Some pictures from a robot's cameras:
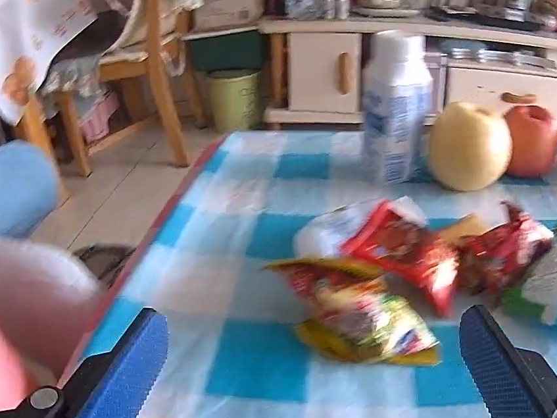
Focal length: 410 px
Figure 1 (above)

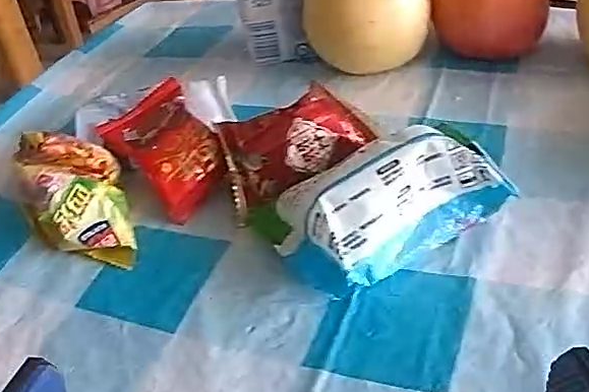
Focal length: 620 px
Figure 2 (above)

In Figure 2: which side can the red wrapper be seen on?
left
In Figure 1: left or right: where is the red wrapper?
right
